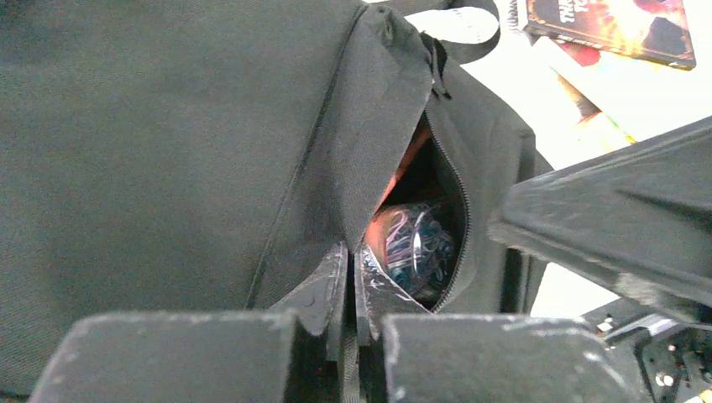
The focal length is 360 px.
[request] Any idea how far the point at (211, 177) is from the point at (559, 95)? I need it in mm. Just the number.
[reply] 390
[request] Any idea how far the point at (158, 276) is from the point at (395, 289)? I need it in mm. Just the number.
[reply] 156
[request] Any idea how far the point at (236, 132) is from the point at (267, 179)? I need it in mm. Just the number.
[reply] 37
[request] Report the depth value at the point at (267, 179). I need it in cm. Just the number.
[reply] 20.8
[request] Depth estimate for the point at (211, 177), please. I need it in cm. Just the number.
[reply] 20.8
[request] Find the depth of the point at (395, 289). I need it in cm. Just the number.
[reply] 9.2
